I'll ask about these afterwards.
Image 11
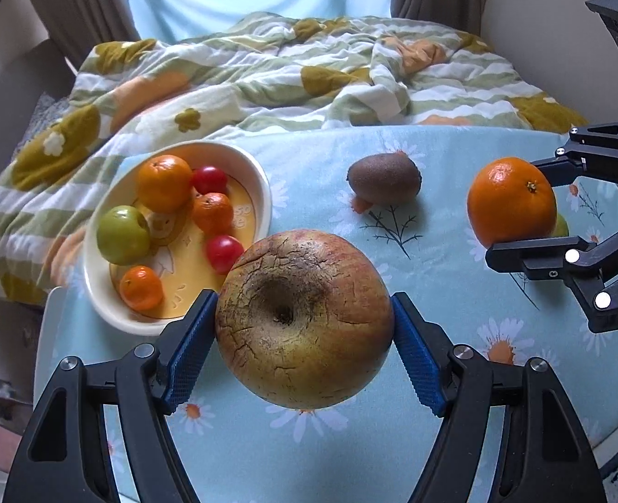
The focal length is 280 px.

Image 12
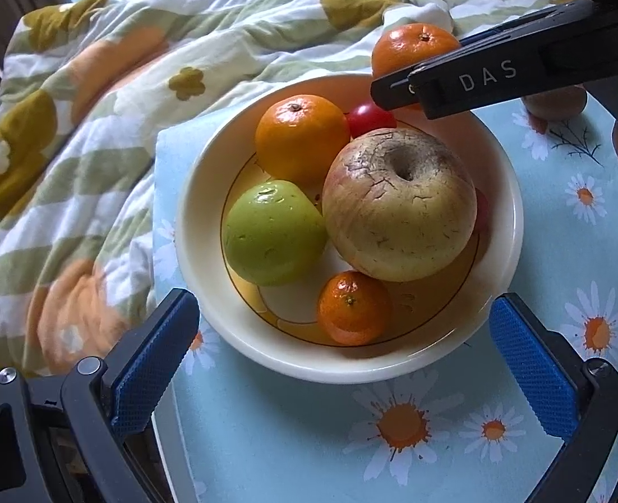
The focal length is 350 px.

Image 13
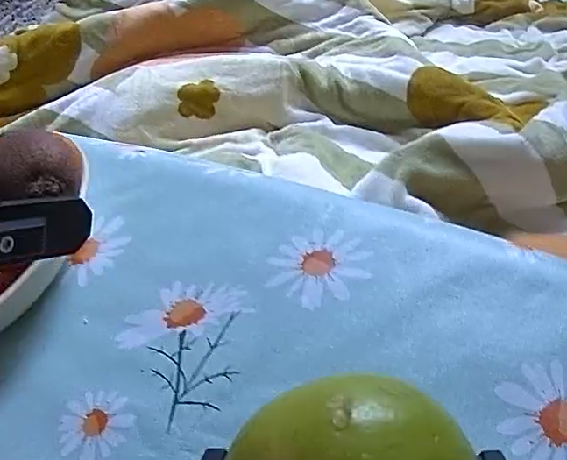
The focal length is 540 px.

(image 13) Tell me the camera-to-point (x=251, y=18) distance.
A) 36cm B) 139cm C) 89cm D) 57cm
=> C) 89cm
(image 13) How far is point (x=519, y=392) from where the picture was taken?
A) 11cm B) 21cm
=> B) 21cm
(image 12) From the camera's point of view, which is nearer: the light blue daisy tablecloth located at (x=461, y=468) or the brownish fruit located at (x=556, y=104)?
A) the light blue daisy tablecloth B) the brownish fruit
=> A) the light blue daisy tablecloth
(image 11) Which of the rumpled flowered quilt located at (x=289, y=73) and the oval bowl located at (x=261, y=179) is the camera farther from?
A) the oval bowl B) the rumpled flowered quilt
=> B) the rumpled flowered quilt
